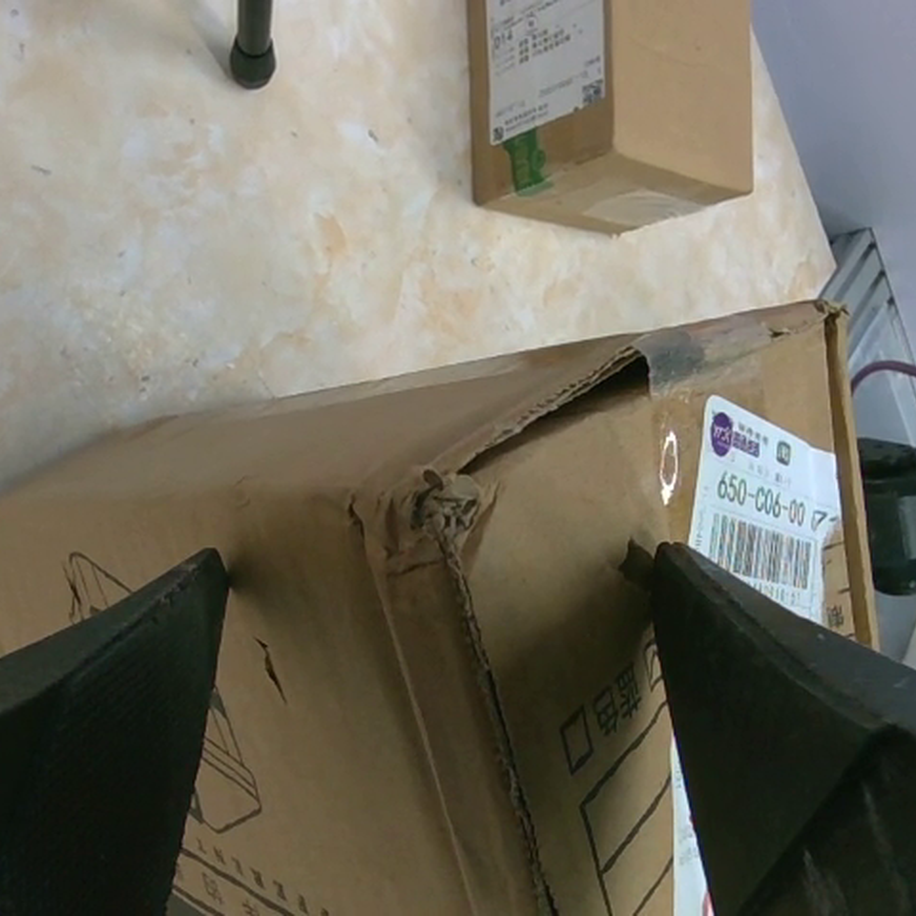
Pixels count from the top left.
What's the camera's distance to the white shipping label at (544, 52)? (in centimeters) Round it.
The white shipping label at (544, 52) lies at roughly 40 centimetres from the camera.
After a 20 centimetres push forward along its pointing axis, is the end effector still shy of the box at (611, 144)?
yes
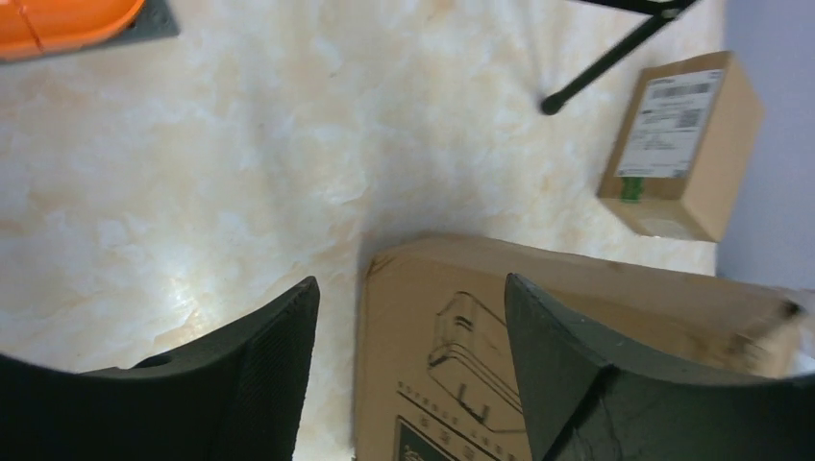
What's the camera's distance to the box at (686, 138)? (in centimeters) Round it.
The box at (686, 138) lies at roughly 43 centimetres from the camera.
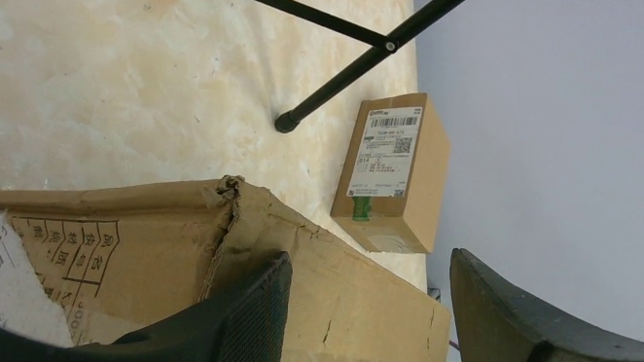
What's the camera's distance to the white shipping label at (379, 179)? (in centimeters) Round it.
The white shipping label at (379, 179) lies at roughly 51 centimetres from the camera.
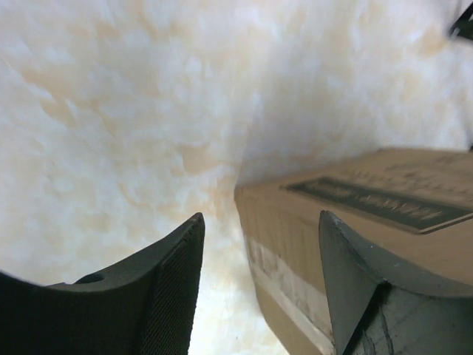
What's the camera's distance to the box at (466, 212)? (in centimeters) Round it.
The box lies at roughly 17 centimetres from the camera.
